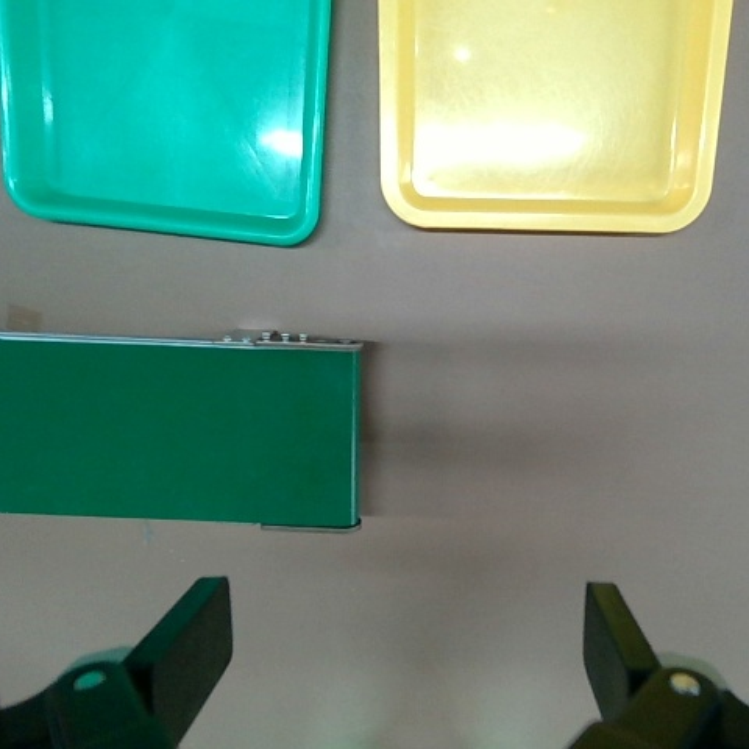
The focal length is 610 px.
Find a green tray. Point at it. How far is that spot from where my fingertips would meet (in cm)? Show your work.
Where the fingertips would meet: pixel (413, 596), depth ≈ 16.4 cm
Green tray: pixel (161, 114), depth ≈ 49.2 cm
Forward = object depth - fingertip depth = 49.2 - 16.4 = 32.8 cm
Right of the fingertips ≈ -22.9 cm
Down from the fingertips ≈ -27.5 cm
Total distance = sqrt(forward^2 + right^2 + down^2) = sqrt(32.8^2 + (-22.9)^2 + (-27.5)^2) = 48.5 cm
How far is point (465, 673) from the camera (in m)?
0.618
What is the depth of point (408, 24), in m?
0.467
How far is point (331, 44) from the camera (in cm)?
48.0
